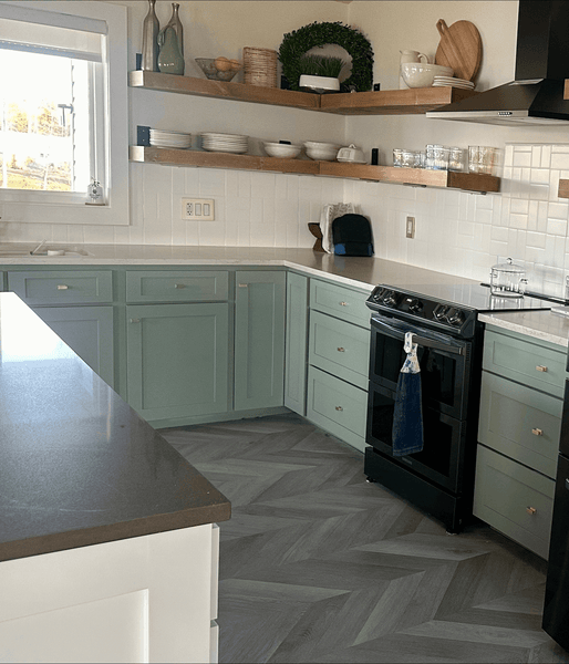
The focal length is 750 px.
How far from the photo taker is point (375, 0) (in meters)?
4.51

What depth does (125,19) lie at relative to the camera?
4.16 m

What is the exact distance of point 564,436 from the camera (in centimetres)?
219

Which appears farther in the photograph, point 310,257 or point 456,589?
point 310,257

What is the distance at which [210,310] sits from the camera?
402 centimetres

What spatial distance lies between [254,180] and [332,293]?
4.13ft

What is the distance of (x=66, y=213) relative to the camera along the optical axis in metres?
4.23

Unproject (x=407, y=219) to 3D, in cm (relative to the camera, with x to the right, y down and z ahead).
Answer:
(72, -65, 437)

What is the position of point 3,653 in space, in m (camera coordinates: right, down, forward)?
(-0.36, 0.41, 0.95)

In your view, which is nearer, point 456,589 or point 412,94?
point 456,589

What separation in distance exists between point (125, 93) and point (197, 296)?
125 cm

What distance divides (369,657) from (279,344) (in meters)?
2.24

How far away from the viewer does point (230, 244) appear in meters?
4.66

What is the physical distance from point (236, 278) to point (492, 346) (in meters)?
1.65

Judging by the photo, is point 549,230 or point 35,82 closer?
point 549,230

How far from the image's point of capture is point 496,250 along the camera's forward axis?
372cm

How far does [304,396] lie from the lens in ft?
13.5

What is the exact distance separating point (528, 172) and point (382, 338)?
105cm

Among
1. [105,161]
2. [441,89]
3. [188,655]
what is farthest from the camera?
[105,161]

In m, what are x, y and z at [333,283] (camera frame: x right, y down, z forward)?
(0.25, -0.24, 3.75)

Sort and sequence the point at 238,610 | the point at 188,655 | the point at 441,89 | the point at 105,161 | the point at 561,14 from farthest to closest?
the point at 105,161 → the point at 441,89 → the point at 561,14 → the point at 238,610 → the point at 188,655

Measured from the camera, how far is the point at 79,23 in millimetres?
4078

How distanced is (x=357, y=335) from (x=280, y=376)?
817 mm
